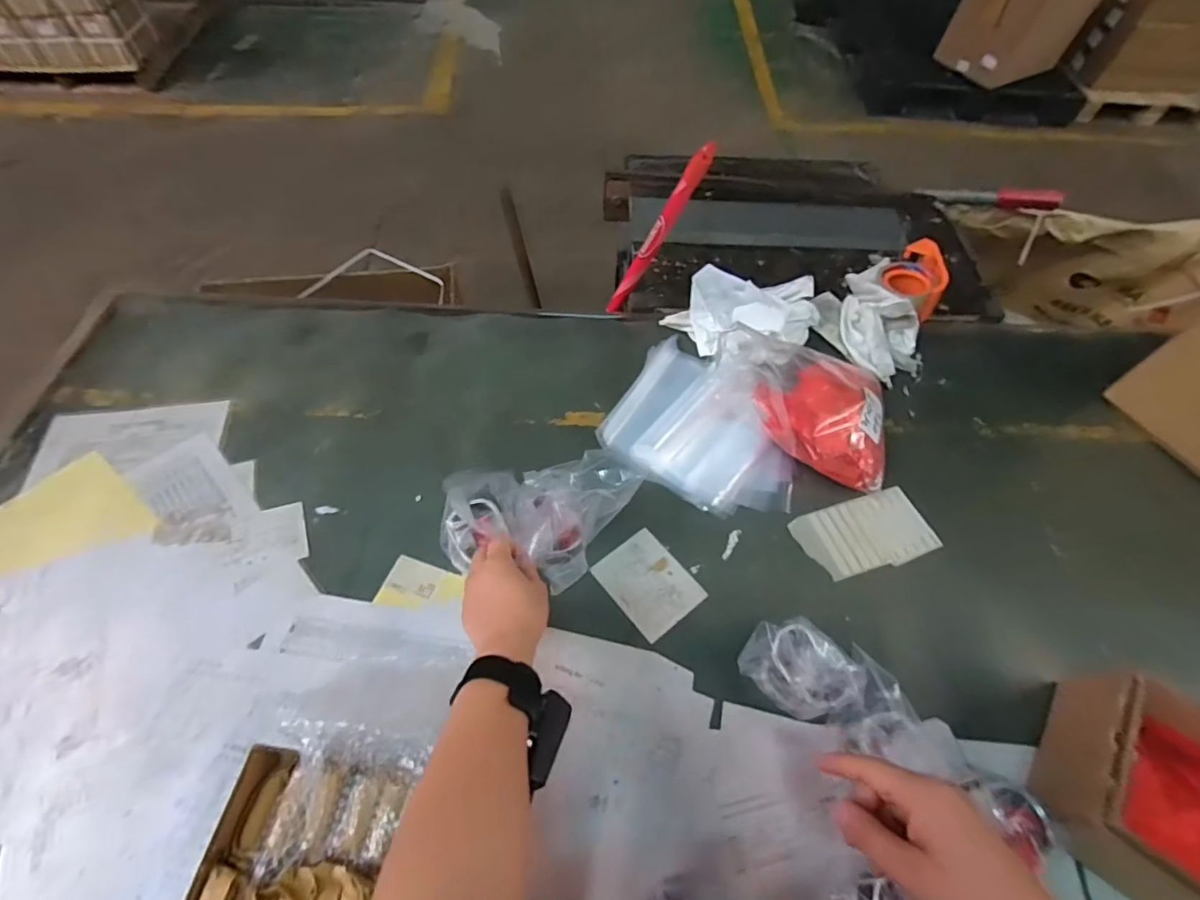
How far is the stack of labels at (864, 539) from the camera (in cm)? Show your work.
Endpoints: (806, 554), (922, 517)
True size ≈ 14.5 cm
Apparent size = √((922 - 806)² + (554 - 517)²) = 122 px
Focal length ≈ 530 px
Depth = focal length · true size / apparent size = 530 · 14.5 / 122 = 63.0 cm
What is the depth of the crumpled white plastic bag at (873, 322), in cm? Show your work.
Endpoints: (858, 272), (911, 375)
True size ≈ 17.2 cm
Apparent size = √((911 - 858)² + (375 - 272)²) = 116 px
Depth = focal length · true size / apparent size = 530 · 17.2 / 116 = 78.6 cm
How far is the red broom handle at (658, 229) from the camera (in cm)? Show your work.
Endpoints: (712, 141), (608, 313)
True size ≈ 28.8 cm
Apparent size = √((712 - 608)² + (313 - 141)²) = 201 px
Depth = focal length · true size / apparent size = 530 · 28.8 / 201 = 75.9 cm
